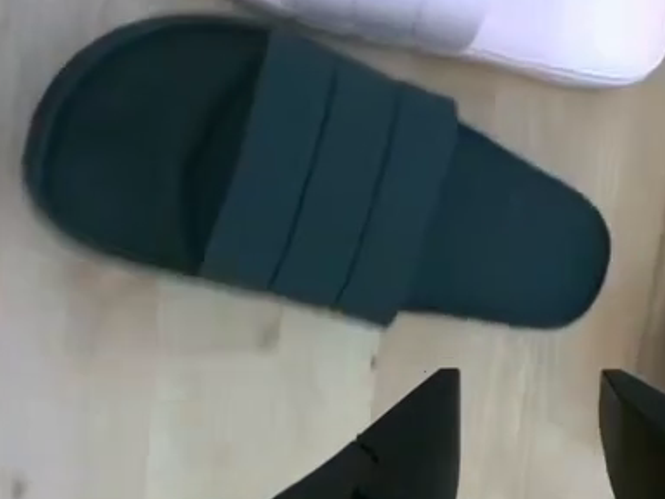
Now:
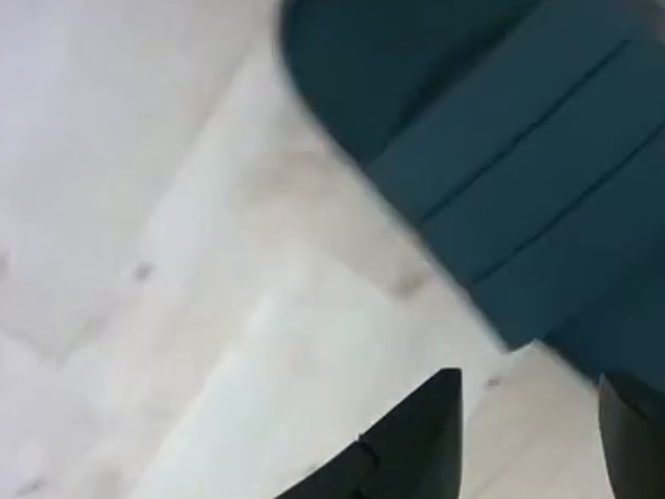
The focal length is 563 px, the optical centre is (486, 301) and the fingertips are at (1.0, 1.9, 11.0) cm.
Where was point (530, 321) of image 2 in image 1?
[390, 301]
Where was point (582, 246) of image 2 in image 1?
[395, 230]
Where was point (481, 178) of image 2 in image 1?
[297, 226]
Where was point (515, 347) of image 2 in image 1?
[388, 324]
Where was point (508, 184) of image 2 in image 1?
[319, 219]
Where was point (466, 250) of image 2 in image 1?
[319, 282]
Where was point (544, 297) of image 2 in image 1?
[391, 279]
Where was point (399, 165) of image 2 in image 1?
[229, 251]
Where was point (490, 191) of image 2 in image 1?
[310, 231]
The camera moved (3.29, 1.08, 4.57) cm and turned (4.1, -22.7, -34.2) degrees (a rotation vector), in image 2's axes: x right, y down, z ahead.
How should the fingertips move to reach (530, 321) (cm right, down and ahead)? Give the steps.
Match in image 1: (390, 301)
Lens distortion: small
With the camera's turn undone = (390, 301) rotated by (-4.1, 22.7, 34.2) degrees = (608, 351)
Shift in x = 608 - 530 = 78 px
Pixels from centre = 608 - 486 = 122 px
Depth = (focal length * move right - pixels from centre * move ahead) / shift = (563 * 3.29 - 122 * 4.57) / 78 = (1852.27 - 557.54) / 78 = 1294.73 / 78 = 16.6 cm
Right of the camera = (x - centre x) * depth / focal length = (530 - 486) * 16.6 / 563 = 1.3 cm
Down from the camera = (y - centre y) * depth / focal length = (321 - 301) * 16.6 / 563 = 0.6 cm
From the fingertips = (right, down, depth) - fingertips = (1.3, 0.6, 16.6) - (1.0, 1.9, 11.0) = (0.3, -1.3, 5.6) cm
Between the fingers? no
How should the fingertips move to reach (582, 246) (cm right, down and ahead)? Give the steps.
Match in image 1: (395, 230)
Lens distortion: small
With the camera's turn undone = (395, 230) rotated by (-4.1, 22.7, 34.2) degrees = (654, 294)
Shift in x = 654 - 582 = 72 px
Pixels from centre = 654 - 486 = 168 px
Depth = (focal length * move right - pixels from centre * move ahead) / shift = (563 * 3.29 - 168 * 4.57) / 72 = (1852.27 - 767.76) / 72 = 1084.51 / 72 = 15.1 cm
Right of the camera = (x - centre x) * depth / focal length = (582 - 486) * 15.1 / 563 = 2.6 cm
Down from the camera = (y - centre y) * depth / focal length = (246 - 301) * 15.1 / 563 = -1.5 cm
From the fingertips = (right, down, depth) - fingertips = (2.6, -1.5, 15.1) - (1.0, 1.9, 11.0) = (1.6, -3.4, 4.1) cm
Between the fingers? no
